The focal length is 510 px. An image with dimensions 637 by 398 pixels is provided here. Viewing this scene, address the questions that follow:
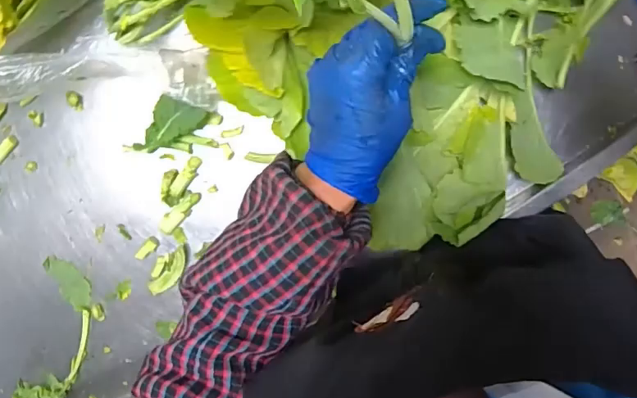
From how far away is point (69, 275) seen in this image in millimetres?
590

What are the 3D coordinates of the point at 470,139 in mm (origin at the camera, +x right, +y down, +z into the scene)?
(150, -57, 482)

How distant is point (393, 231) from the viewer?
1.620 feet

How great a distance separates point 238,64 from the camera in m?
0.451

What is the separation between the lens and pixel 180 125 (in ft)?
1.717

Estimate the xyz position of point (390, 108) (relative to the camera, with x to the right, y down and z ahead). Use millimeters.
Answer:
(45, -57, 310)

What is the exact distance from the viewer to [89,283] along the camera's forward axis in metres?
0.592

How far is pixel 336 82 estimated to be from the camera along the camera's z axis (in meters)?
0.307

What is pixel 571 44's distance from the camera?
46.9cm

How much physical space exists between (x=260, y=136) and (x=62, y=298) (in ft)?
1.126

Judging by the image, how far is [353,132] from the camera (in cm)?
30.8

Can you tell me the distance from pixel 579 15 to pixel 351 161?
344 millimetres

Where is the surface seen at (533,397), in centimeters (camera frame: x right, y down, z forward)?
(8.3, 8.4, 18.0)

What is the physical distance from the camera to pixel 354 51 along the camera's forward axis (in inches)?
11.66
